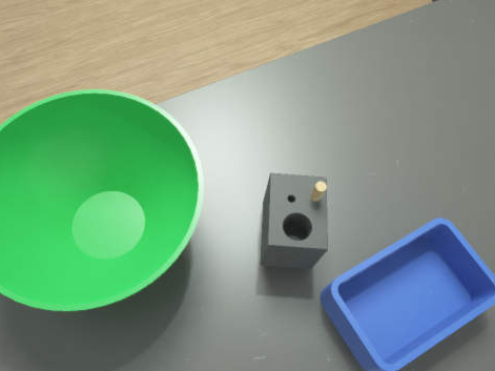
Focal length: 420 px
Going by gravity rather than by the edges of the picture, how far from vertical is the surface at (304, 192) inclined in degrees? 90
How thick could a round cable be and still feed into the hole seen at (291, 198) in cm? 0.7
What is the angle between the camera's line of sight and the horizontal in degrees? 65
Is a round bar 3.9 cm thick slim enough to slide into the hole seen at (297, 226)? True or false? False
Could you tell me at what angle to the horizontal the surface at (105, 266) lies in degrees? 45
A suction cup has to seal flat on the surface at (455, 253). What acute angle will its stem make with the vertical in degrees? 90
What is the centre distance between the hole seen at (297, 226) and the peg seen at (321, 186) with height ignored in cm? 3.0
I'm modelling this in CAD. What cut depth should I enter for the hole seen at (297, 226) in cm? 2.7
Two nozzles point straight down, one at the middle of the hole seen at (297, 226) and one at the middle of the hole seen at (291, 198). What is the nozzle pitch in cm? 2.4
